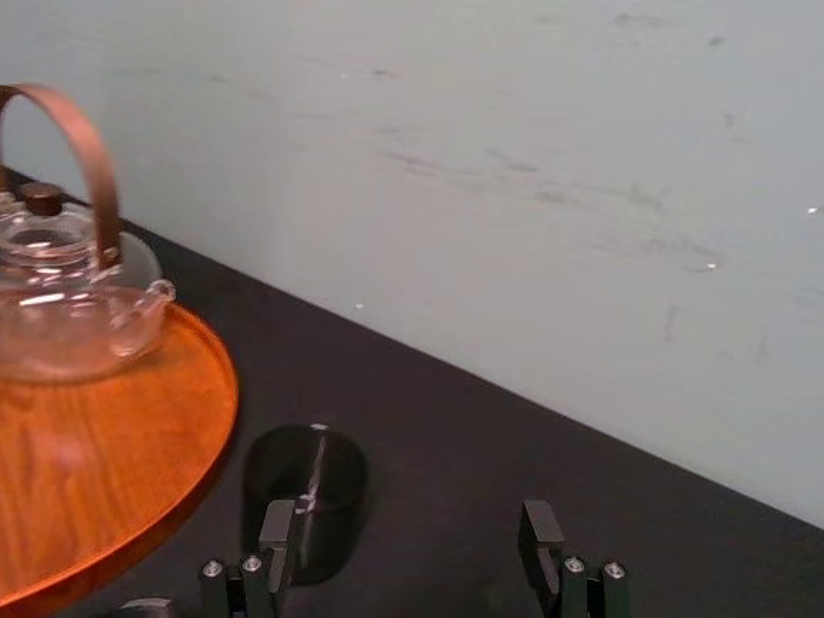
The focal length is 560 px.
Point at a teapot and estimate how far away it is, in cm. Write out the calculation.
Location: (53, 297)
Edge pixels: (38, 381), (89, 122)
Apparent size = √((89 - 38)² + (381 - 122)²) = 264 px
Physical size ≈ 17.3 cm
Depth = focal length × physical size / apparent size = 560 × 17.3 / 264 = 36.7 cm
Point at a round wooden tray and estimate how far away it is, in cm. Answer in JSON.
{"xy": [63, 482], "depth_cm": 32.0}
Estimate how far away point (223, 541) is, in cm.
31.0
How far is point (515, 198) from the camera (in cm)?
42.8
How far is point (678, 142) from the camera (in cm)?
36.0
